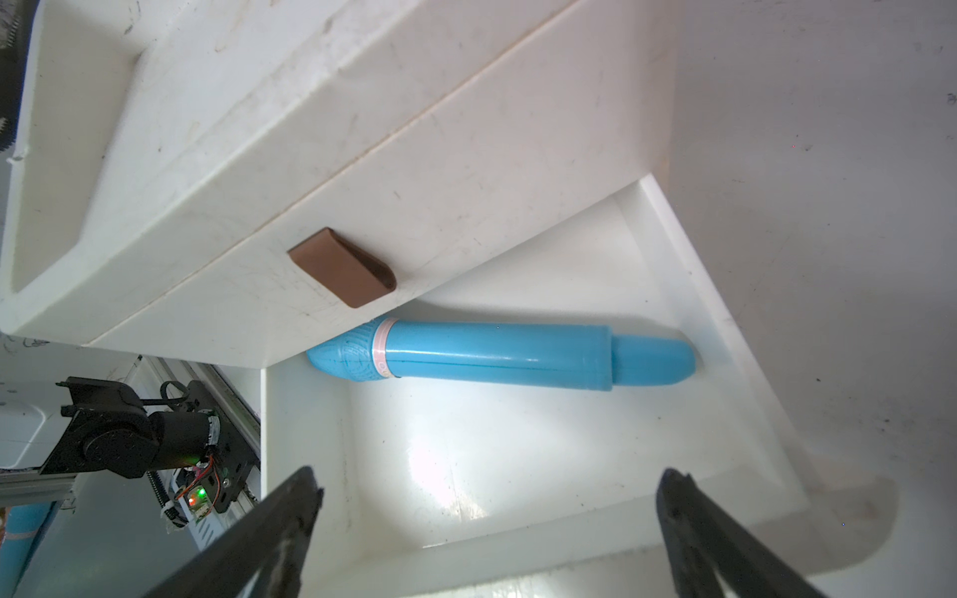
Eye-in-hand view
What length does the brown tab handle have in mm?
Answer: 35 mm.
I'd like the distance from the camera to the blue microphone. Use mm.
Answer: 185 mm.
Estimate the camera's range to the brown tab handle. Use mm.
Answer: 127 mm.
